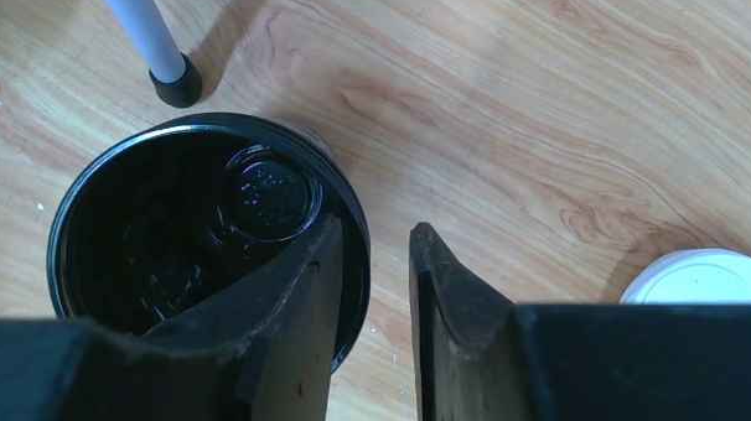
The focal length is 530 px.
[request] How far are you from the glossy black cup at pixel (190, 203)? Measure from the fingertips.
[reply] approximately 8 centimetres
[request] Is the white lid at pixel (708, 276) leftwards compared to the claw?
[reply] no
[request] How much further along its pointing direction must the tool tip go to reach the level of the white lid at pixel (708, 276)?
[reply] approximately 4 centimetres
